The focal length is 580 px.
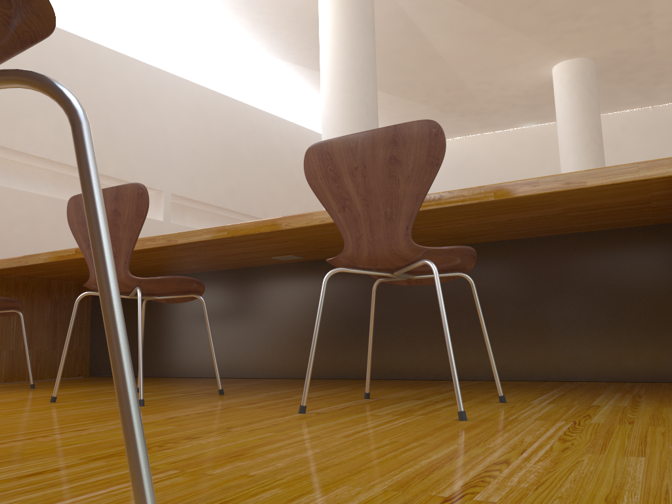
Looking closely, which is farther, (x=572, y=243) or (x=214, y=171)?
(x=214, y=171)

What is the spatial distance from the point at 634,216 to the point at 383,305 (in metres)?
1.08

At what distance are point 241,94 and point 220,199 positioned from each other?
4.45ft

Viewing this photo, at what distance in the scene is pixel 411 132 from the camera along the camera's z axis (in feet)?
4.55

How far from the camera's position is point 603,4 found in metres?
5.13

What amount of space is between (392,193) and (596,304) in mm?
1170

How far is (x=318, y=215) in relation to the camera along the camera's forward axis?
6.38ft

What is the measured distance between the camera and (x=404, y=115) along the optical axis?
296 inches

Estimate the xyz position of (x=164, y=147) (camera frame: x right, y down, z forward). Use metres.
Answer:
(-1.48, -0.90, 5.01)

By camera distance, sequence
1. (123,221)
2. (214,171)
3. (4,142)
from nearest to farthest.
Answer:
(123,221) → (4,142) → (214,171)

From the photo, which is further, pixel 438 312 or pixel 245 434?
pixel 438 312

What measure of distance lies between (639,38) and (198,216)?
4632 mm

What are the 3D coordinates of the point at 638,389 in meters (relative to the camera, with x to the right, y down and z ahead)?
(0.94, 0.43, 1.81)

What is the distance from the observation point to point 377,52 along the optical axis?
5.90 m

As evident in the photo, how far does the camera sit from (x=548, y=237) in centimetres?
227

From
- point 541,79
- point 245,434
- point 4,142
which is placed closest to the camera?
point 245,434

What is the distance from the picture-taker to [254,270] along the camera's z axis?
2.96m

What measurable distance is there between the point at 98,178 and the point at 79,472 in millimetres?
623

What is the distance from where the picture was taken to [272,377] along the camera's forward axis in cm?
283

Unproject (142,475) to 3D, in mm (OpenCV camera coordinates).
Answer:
(-114, 132, 343)

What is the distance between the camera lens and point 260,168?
244 inches

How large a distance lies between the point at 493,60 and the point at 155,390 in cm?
516

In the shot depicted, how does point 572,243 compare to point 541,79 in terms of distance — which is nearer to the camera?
point 572,243
